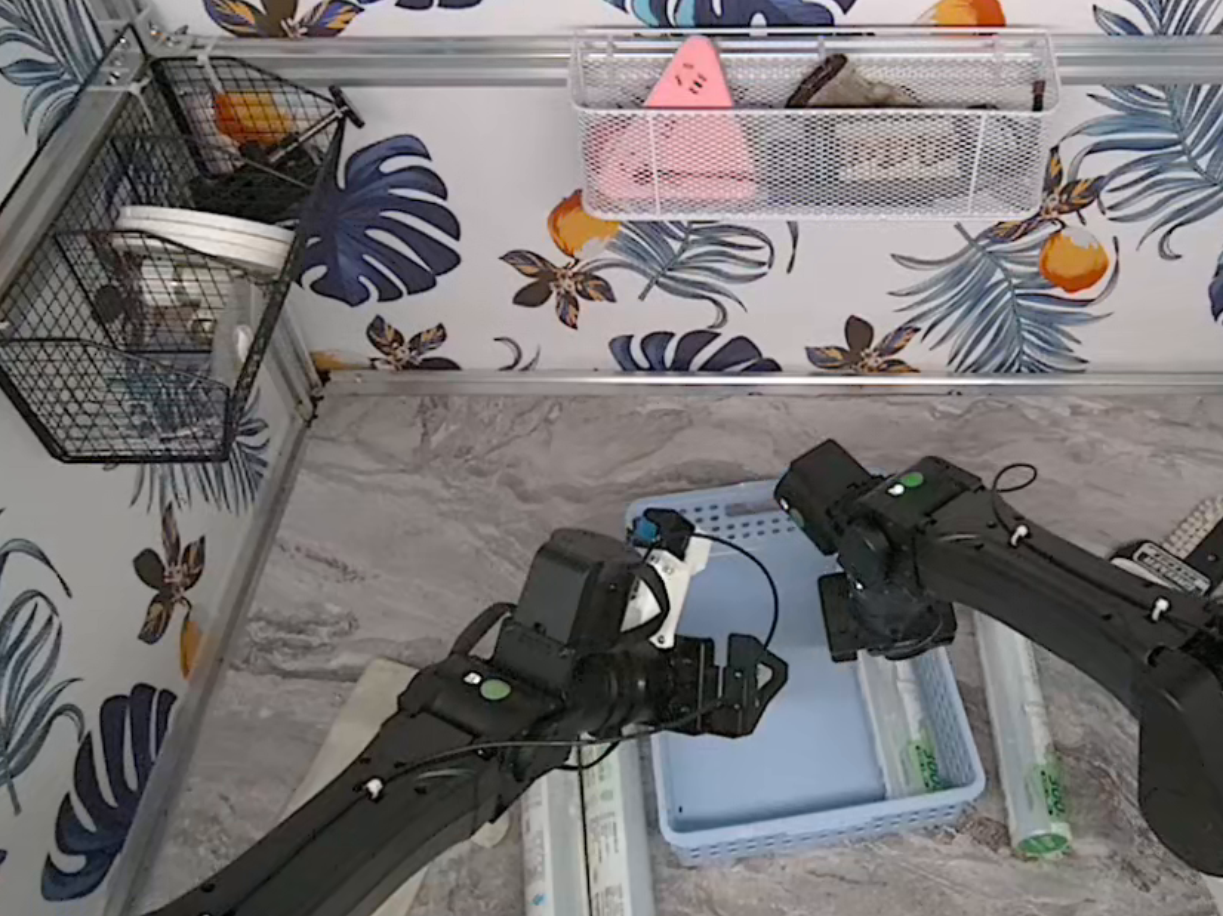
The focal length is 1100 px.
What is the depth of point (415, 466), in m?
1.17
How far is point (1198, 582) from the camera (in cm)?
105.6
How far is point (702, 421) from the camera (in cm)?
120.6
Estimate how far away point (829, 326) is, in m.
1.24
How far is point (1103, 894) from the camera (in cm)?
88.5
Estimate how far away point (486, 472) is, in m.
1.17
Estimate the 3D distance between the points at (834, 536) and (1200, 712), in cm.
30.8
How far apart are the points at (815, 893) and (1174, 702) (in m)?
0.44
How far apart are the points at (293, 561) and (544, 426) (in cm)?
28.7
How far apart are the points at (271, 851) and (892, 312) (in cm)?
88.8
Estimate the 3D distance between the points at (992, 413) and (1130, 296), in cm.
19.4
